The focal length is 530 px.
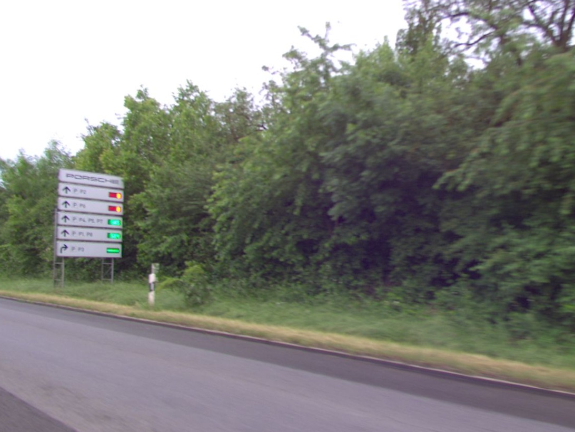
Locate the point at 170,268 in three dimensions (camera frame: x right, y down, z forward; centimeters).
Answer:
(-430, 192, 2019)

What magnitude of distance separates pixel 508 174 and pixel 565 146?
55.6 inches

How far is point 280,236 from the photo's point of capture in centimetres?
1625

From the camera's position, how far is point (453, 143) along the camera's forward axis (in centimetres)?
1262

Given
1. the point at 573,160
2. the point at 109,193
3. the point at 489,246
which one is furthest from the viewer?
the point at 109,193

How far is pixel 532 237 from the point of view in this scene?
9.85 m

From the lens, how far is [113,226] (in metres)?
23.0

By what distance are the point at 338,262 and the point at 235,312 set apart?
3.39m

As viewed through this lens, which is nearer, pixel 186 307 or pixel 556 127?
pixel 556 127

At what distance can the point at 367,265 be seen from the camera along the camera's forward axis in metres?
15.6

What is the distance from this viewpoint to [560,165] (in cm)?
942

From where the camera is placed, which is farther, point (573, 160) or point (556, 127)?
point (556, 127)

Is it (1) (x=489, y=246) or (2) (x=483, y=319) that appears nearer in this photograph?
(2) (x=483, y=319)

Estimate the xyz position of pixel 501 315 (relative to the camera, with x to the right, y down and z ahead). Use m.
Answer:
(4.28, 1.93, 10.04)

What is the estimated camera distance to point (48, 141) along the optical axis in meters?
34.3

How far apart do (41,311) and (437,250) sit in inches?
458

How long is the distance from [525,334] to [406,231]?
195 inches

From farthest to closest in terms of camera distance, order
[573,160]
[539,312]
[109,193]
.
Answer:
[109,193]
[539,312]
[573,160]

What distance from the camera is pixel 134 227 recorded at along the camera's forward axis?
23.2 metres

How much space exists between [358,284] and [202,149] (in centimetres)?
1183

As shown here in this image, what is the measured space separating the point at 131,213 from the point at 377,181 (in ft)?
47.5

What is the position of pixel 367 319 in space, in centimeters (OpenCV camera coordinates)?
(179, 223, 1138)

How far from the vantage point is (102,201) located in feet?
75.0
